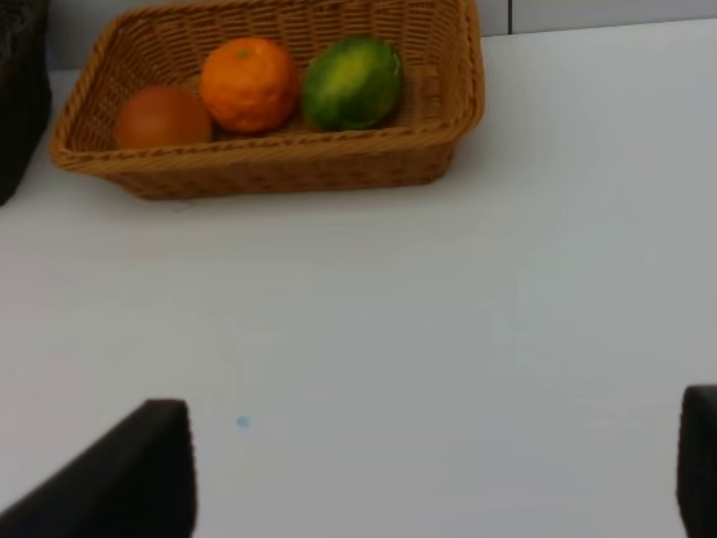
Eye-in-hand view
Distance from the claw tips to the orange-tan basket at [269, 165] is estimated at 0.411m.
